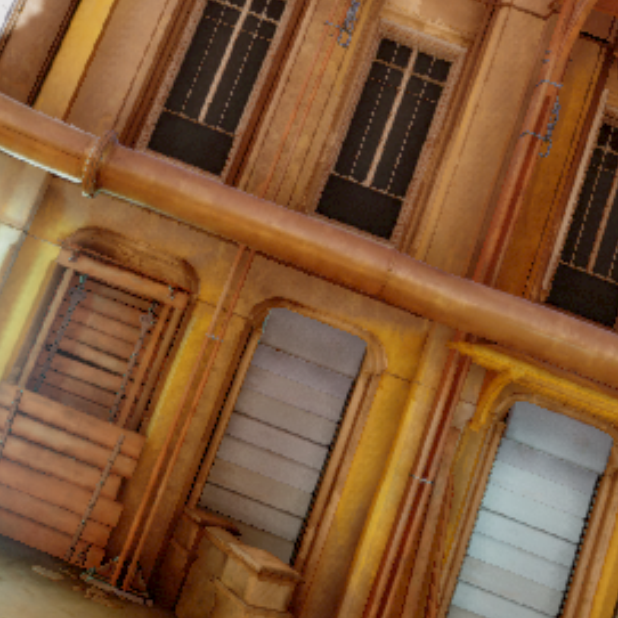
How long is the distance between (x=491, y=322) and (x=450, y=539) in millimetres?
2547

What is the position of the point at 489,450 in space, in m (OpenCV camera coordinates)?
(1.99, 1.56, 8.71)

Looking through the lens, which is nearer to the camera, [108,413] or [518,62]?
[108,413]

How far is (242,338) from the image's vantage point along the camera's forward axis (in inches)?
328

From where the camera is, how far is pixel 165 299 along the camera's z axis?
806 centimetres

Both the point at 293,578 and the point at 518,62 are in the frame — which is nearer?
the point at 293,578

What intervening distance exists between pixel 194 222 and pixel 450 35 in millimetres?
4318

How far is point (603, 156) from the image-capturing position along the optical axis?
9672 millimetres

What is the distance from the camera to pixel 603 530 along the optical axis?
8.80 metres

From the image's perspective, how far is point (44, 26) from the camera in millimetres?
7909

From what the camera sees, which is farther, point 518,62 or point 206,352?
point 518,62

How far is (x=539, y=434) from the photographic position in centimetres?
881

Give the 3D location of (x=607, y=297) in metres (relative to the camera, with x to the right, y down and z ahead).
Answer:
(3.64, -0.19, 9.54)

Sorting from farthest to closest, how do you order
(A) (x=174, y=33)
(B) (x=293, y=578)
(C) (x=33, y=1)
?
(A) (x=174, y=33), (C) (x=33, y=1), (B) (x=293, y=578)

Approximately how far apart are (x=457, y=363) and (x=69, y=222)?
15.0 ft

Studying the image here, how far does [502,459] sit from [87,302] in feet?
16.7

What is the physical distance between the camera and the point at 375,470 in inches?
329

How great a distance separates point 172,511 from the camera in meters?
8.04

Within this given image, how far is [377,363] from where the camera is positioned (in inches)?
337

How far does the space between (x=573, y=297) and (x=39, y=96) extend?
22.6 feet

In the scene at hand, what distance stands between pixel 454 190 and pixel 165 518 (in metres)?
4.99

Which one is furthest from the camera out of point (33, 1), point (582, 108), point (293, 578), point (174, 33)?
point (582, 108)

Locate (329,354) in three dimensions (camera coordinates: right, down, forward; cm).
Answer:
(19, 49, 853)
